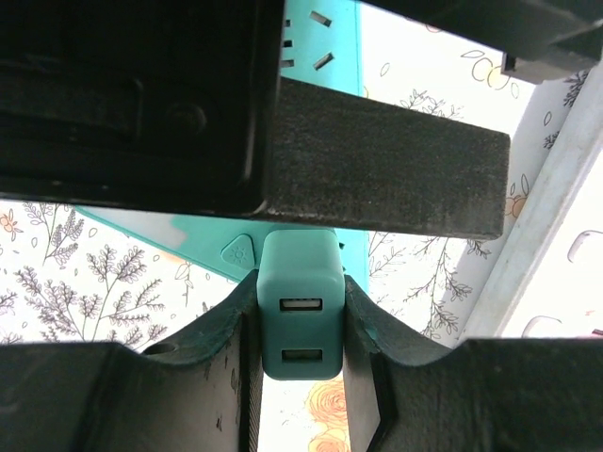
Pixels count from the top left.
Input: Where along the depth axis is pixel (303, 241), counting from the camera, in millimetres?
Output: ~124 mm
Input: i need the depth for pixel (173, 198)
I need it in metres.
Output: ~0.045 m
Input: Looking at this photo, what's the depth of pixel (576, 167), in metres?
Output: ~0.142 m
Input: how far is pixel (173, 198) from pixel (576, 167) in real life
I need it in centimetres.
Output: ~15.8 cm
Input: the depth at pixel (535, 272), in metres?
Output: ~0.154 m
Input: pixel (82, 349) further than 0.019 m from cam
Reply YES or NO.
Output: YES
